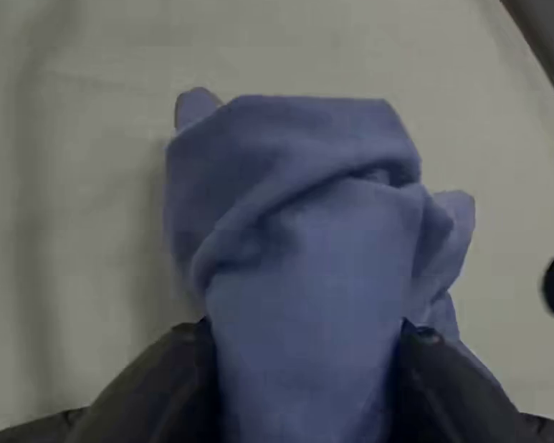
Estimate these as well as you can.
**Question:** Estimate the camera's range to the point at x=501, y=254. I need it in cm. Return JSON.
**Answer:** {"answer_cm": 32.2}

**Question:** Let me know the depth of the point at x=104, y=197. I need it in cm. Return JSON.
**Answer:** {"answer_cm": 17.1}

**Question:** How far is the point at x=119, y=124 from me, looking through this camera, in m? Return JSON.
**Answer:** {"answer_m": 0.188}

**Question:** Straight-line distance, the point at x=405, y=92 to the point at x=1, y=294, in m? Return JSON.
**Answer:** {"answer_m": 0.339}

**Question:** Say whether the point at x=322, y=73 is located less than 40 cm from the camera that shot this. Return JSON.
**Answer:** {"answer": true}

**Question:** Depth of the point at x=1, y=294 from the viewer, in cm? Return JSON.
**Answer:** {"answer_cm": 13.4}

